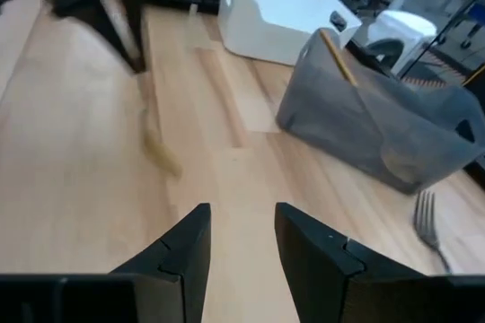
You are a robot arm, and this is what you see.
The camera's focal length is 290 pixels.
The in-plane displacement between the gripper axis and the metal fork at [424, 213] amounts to 20 centimetres right and 10 centimetres down.
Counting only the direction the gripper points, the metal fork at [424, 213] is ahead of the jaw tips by 16 centimetres.
